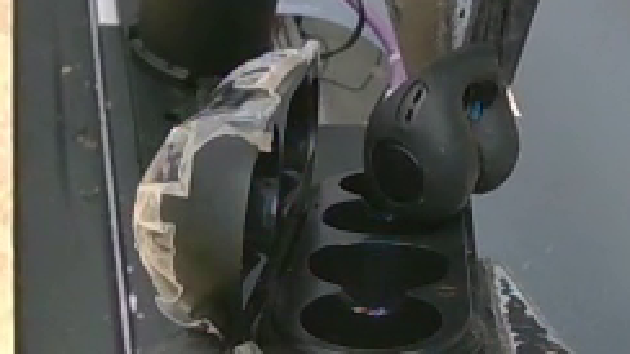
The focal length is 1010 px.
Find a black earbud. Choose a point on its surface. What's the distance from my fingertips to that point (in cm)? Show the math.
Where the fingertips would meet: at (381, 285), depth: about 14.8 cm
Black earbud: at (440, 138), depth: about 13.2 cm
Forward = object depth - fingertip depth = 13.2 - 14.8 = -1.6 cm
Right of the fingertips: about 0.9 cm
Down from the fingertips: about -2.2 cm
Total distance = sqrt(forward^2 + right^2 + down^2) = sqrt((-1.6)^2 + 0.9^2 + (-2.2)^2) = 2.9 cm
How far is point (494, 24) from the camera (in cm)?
14.2
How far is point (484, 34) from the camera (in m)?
0.14
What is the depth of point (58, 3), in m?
0.51
